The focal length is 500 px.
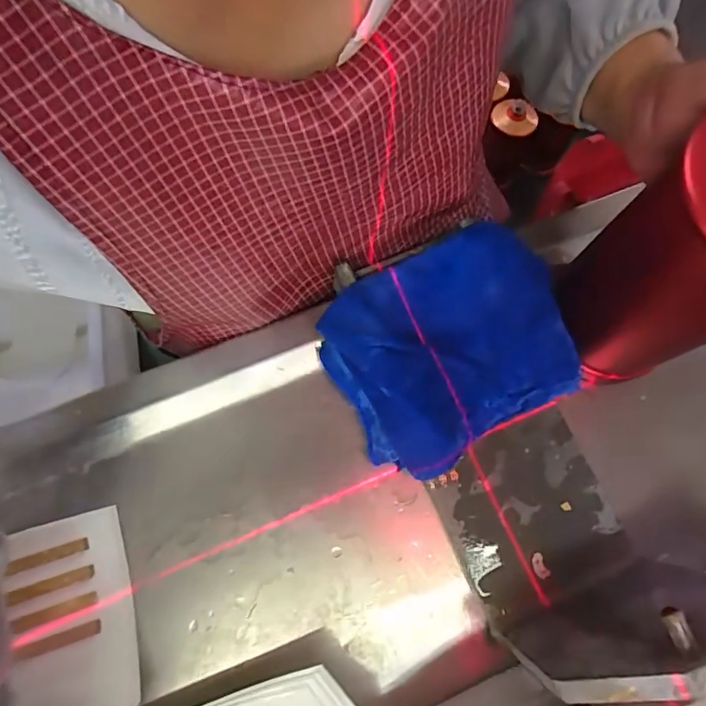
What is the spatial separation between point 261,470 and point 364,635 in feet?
0.39

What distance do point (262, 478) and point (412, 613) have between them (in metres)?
0.12

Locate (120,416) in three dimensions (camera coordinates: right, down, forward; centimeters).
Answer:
(-15.4, 4.2, 33.1)

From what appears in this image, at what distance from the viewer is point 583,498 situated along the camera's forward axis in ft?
1.03

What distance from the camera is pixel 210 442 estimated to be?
335 mm

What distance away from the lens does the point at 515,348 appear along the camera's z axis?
0.31m

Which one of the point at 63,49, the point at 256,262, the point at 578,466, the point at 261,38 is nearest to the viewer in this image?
the point at 63,49

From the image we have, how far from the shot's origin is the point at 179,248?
0.799ft

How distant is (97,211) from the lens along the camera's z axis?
0.21m

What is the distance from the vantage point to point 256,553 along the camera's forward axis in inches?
12.27

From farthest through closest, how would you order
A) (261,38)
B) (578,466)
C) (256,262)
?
(578,466), (256,262), (261,38)

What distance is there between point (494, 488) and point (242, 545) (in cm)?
16.2

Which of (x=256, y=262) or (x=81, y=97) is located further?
(x=256, y=262)

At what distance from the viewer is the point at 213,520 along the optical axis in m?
0.32

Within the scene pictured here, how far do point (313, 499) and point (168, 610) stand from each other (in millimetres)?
106

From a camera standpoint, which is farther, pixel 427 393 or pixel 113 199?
pixel 427 393

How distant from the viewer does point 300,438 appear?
334 millimetres

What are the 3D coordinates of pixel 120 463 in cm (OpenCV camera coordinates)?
(-15.2, 7.3, 32.7)

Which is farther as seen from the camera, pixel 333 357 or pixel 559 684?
pixel 333 357

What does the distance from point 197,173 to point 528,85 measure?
264mm

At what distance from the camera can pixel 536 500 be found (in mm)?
314

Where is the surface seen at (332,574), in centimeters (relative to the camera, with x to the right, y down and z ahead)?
(-1.3, 13.7, 31.0)

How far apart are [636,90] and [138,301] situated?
0.998ft
